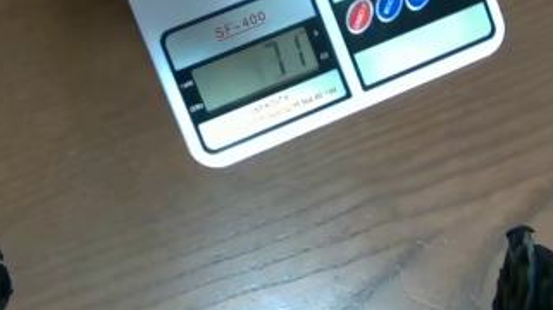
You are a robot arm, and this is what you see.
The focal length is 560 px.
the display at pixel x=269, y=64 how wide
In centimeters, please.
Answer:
1.9
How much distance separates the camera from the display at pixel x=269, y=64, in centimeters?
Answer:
24.3
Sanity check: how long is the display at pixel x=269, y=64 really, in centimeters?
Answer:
5.2
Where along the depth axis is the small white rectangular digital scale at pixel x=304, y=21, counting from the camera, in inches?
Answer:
9.6
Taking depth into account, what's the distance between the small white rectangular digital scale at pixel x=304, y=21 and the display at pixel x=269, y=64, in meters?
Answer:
0.024
